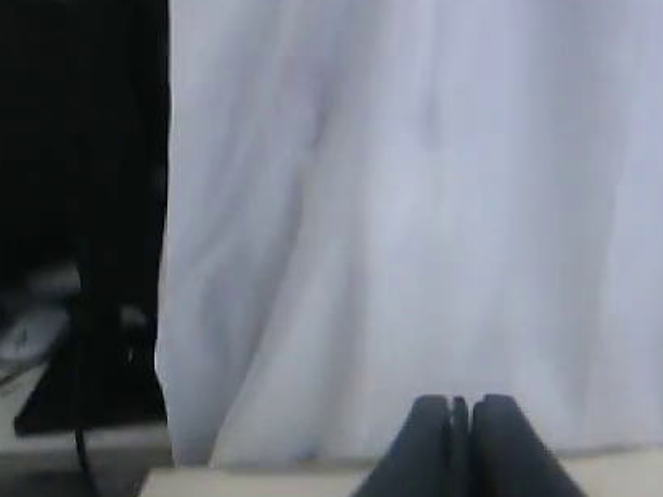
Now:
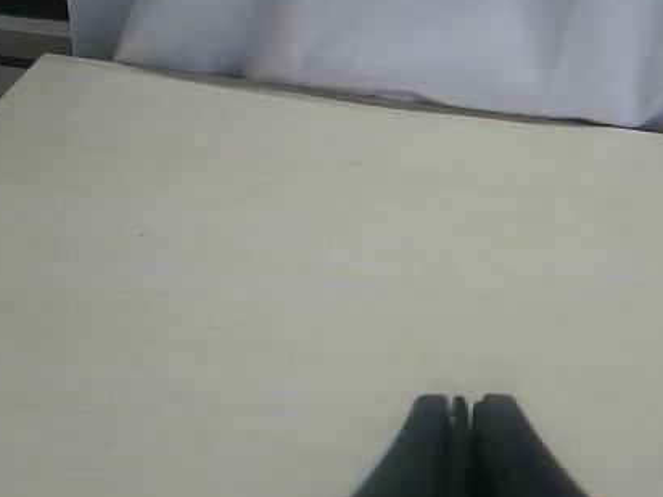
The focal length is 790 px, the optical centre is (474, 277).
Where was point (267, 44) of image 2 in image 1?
[335, 430]
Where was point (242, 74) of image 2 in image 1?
[314, 459]
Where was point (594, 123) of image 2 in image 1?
[629, 449]
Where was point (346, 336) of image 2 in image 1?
out of view
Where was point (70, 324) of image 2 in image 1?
out of view
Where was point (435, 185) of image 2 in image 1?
out of view
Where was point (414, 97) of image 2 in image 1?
hidden
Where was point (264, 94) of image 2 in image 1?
[336, 477]
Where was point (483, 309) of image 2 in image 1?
out of view
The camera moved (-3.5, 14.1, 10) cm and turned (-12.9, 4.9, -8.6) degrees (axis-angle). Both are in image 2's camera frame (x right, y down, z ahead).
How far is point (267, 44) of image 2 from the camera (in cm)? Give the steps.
In image 1: (335, 430)
Lens distortion: small
With the camera's turn undone = (335, 430) rotated by (12.9, -4.9, 8.6) degrees = (259, 224)
Parallax in y = 224 - 44 = 180 px
Pixels from centre = 224 - 277 = -53 px
Depth = (focal length * move down - pixels from centre * move ahead) / parallax = (790 * 14.1 - (-53) * 10) / 180 = (11139 - (-530)) / 180 = 11669 / 180 = 64.8 cm
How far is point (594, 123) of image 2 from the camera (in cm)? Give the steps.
In image 1: (629, 449)
Lens distortion: small
With the camera's turn undone = (629, 449) rotated by (12.9, -4.9, 8.6) degrees = (544, 283)
Parallax in y = 283 - 123 = 160 px
Pixels from centre = 283 - 277 = 6 px
Depth = (focal length * move down - pixels from centre * move ahead) / parallax = (790 * 14.1 - 6 * 10) / 160 = (11139 - 60) / 160 = 11079 / 160 = 69.2 cm
